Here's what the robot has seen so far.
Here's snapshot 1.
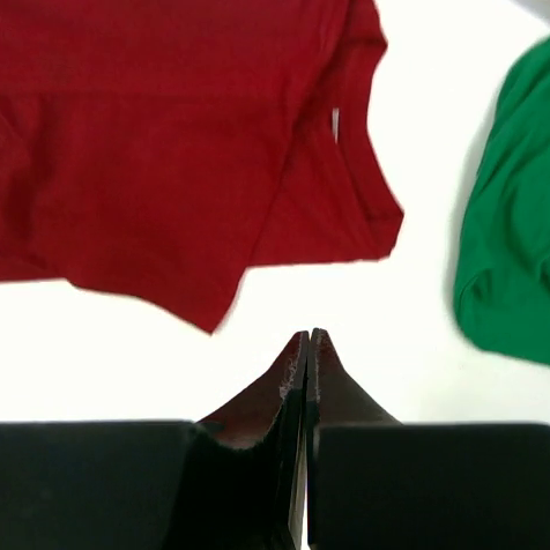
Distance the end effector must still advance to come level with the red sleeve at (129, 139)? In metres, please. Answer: 0.211
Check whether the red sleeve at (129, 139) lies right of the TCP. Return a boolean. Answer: False
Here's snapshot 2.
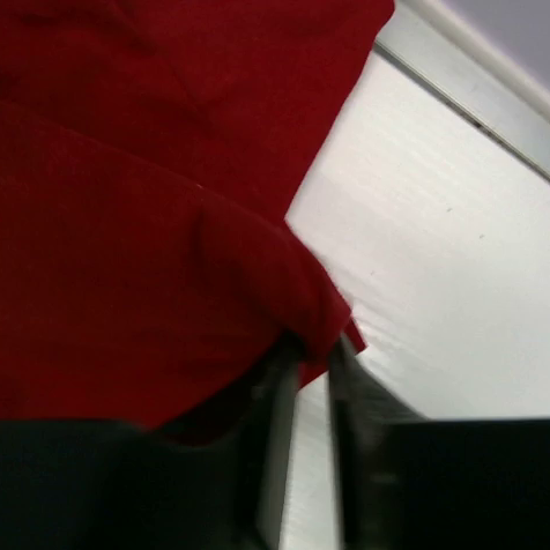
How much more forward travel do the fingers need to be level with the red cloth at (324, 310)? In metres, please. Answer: 0.011
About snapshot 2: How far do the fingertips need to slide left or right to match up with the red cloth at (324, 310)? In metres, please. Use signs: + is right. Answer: +0.004
